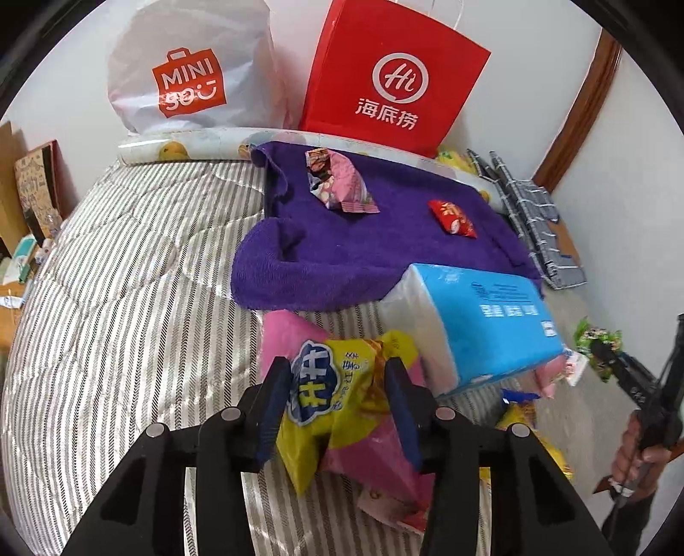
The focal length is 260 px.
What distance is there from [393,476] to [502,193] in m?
0.514

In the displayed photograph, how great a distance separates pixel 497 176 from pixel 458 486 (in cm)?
55.7

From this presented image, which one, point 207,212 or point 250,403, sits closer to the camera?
point 250,403

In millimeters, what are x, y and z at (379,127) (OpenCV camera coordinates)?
(65, -259, 335)

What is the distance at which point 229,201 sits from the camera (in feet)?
0.794

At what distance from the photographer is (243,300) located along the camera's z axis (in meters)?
0.174

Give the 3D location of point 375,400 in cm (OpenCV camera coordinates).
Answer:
(1.6, 4.4, 10.4)

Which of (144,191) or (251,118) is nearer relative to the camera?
(144,191)

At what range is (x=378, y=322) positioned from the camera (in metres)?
0.202

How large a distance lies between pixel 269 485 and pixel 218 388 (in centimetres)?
6.4

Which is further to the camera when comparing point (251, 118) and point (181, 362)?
point (251, 118)

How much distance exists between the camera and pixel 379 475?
3.93 inches

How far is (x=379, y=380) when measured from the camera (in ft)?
0.355

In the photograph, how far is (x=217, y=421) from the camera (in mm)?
67

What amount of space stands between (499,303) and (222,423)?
7.18 inches

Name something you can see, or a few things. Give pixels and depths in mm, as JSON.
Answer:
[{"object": "purple towel", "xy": [385, 252], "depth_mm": 247}, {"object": "yellow snack packet", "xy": [332, 402], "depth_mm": 101}]

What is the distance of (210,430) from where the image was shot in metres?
0.063

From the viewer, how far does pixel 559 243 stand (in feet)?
1.370
